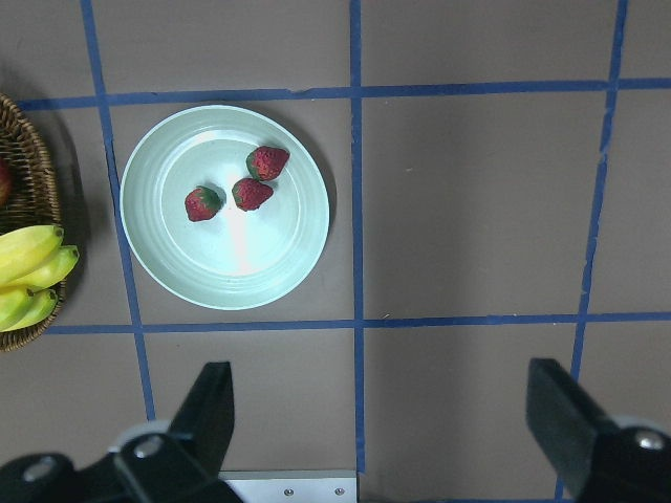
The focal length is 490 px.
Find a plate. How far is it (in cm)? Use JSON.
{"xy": [232, 263], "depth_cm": 50.2}
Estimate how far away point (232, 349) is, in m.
0.537
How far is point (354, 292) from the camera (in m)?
0.518
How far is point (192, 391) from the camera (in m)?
0.124
